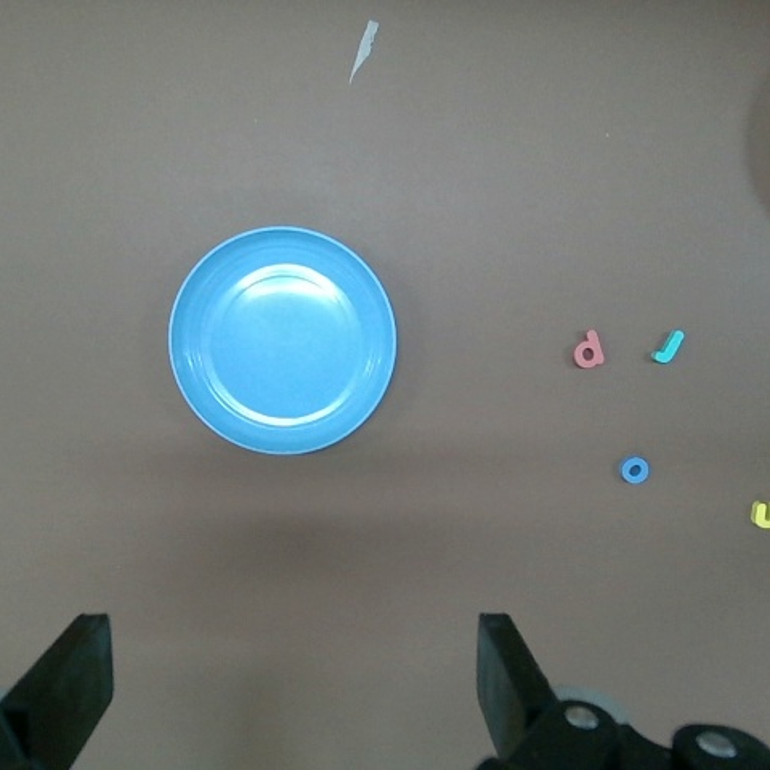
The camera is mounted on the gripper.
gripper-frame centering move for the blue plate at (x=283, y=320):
1 inch to the left / 4 inches up
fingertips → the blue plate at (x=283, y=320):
16 inches
